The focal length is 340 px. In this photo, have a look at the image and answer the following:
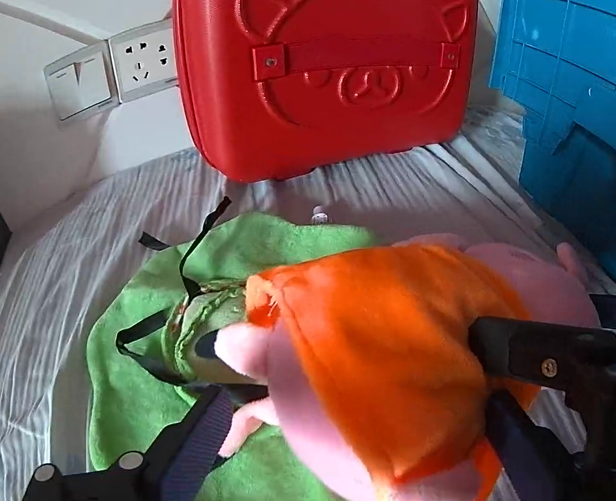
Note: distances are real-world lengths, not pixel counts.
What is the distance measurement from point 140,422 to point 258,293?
0.109 m

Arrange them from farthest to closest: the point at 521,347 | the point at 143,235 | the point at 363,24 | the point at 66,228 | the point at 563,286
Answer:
the point at 66,228
the point at 143,235
the point at 363,24
the point at 563,286
the point at 521,347

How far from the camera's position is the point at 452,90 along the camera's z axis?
31.3cm

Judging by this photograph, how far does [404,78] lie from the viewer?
0.937 ft

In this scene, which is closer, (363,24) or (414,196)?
(363,24)

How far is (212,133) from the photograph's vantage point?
0.269 m

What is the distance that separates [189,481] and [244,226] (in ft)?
0.638

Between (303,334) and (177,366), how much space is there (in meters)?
0.101

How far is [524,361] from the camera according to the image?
79 millimetres

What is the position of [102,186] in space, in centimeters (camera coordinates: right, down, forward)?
(-25.8, -8.7, 36.7)

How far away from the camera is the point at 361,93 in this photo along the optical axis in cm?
27.8

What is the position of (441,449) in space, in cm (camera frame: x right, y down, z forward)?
(3.6, 5.4, 7.6)

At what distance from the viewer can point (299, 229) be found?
24.3 centimetres

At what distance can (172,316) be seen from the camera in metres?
0.187

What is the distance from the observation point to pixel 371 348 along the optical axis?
0.313 feet

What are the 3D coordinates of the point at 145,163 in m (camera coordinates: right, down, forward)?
(-0.209, -0.115, 0.392)

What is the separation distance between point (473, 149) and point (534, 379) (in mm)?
346

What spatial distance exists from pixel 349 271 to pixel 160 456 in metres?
0.082

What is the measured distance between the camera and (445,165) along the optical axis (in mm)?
337

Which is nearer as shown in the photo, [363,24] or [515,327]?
[515,327]

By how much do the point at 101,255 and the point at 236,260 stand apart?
0.487 ft

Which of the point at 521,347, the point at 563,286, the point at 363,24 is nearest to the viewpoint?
the point at 521,347

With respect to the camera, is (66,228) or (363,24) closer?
(363,24)
